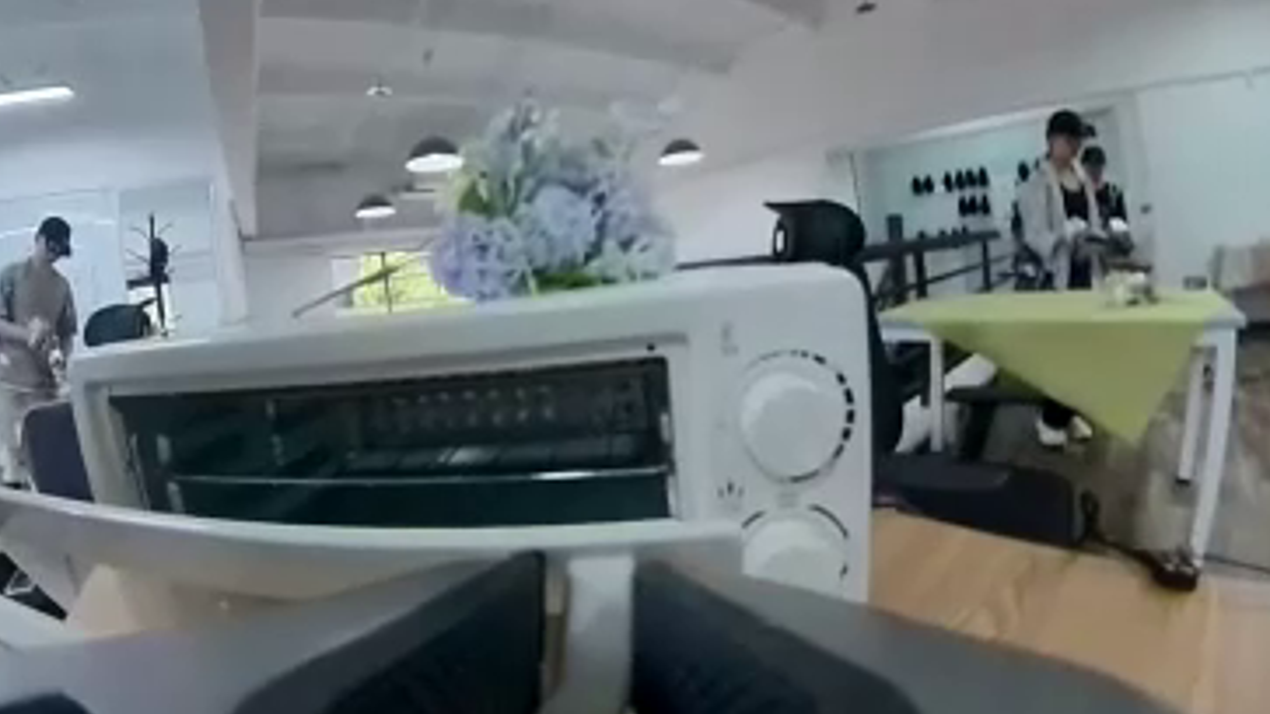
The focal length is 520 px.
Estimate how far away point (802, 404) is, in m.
0.186
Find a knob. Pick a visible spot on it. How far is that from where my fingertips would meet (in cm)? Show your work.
Where the fingertips would meet: at (567, 547), depth: about 10.7 cm
Knob: at (792, 404), depth: about 18.6 cm
Ahead = object depth - fingertip depth = 18.6 - 10.7 = 7.9 cm
Right of the fingertips: about 7.8 cm
Down from the fingertips: about -1.5 cm
Distance = sqrt(ahead^2 + right^2 + down^2) = sqrt(7.9^2 + 7.8^2 + (-1.5)^2) = 11.2 cm
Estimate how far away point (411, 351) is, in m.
0.203
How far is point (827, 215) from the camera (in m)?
1.246
